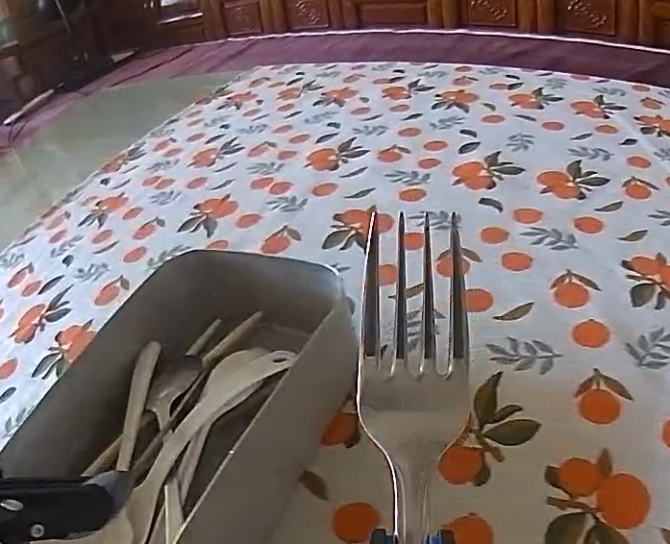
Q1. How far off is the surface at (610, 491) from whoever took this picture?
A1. It's about 0.220 m away.

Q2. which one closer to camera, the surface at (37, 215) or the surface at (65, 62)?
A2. The surface at (37, 215) is closer to the camera.

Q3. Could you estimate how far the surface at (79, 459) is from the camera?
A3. I'd estimate 0.283 m.

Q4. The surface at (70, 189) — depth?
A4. The camera is 0.637 m from the surface at (70, 189).

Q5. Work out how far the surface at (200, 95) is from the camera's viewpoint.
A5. Roughly 0.789 m from the viewpoint.

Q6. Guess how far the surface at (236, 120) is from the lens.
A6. The surface at (236, 120) sits about 0.666 m away.

